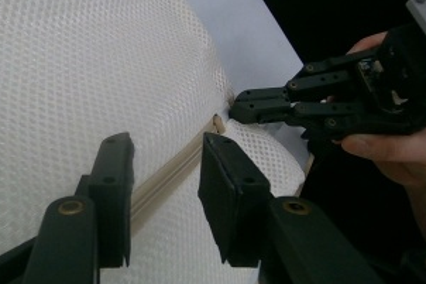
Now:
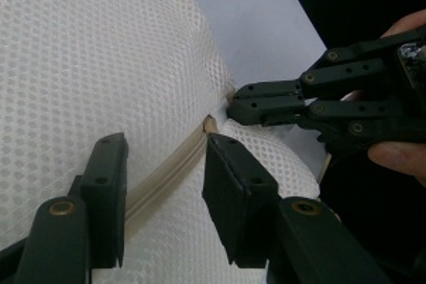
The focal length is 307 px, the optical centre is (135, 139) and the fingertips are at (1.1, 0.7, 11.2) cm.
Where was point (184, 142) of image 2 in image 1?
[193, 139]
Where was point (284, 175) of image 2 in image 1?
[276, 164]
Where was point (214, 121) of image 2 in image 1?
[221, 119]
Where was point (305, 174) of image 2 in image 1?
[293, 163]
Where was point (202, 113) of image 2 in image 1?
[209, 114]
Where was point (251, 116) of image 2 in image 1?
[249, 115]
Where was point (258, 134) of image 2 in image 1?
[255, 131]
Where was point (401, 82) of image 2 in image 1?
[362, 88]
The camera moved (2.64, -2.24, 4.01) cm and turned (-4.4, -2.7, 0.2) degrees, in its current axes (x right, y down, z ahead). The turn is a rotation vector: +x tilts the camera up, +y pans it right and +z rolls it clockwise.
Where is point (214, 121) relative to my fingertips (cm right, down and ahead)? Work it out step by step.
Match in image 1: (221, 119)
Lens distortion: small
Without the rotation = (221, 119) rotated by (4.4, 2.7, -0.2) degrees = (237, 94)
Parallax in y = 94 − 121 = -27 px
Pixels from centre = 94 − 139 = -45 px
Depth = (focal length × move down − pixels from centre × move ahead) ÷ parallax = (307 × (-2.24) − (-45) × 4.01) ÷ (-27) = (-687.68 − (-180.45)) ÷ (-27) = -507.23 ÷ (-27) = 18.8 cm
Right of the camera = (x − centre x) × depth ÷ focal length = (214 − 135) × 18.8 ÷ 307 = 4.8 cm
Down from the camera = (y − centre y) × depth ÷ focal length = (121 − 139) × 18.8 ÷ 307 = -1.1 cm
Offset = (right, down, depth) − fingertips = (4.8, -1.1, 18.8) − (1.1, 0.7, 11.2) = (3.7, -1.8, 7.6) cm
Would the fingertips close on that exact spot? no
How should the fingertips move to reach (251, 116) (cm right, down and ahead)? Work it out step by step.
Match in image 1: (249, 115)
Lens distortion: small
Without the rotation = (249, 115) rotated by (4.4, 2.7, -0.2) degrees = (267, 90)
Parallax in y = 90 − 116 = -26 px
Pixels from centre = 90 − 139 = -49 px
Depth = (focal length × move down − pixels from centre × move ahead) ÷ parallax = (307 × (-2.24) − (-49) × 4.01) ÷ (-26) = (-687.68 − (-196.49)) ÷ (-26) = -491.19 ÷ (-26) = 18.9 cm
Right of the camera = (x − centre x) × depth ÷ focal length = (251 − 135) × 18.9 ÷ 307 = 7.1 cm
Down from the camera = (y − centre y) × depth ÷ focal length = (116 − 139) × 18.9 ÷ 307 = -1.4 cm
Offset = (right, down, depth) − fingertips = (7.1, -1.4, 18.9) − (1.1, 0.7, 11.2) = (6.0, -2.1, 7.7) cm
Would the fingertips close on that exact spot? no
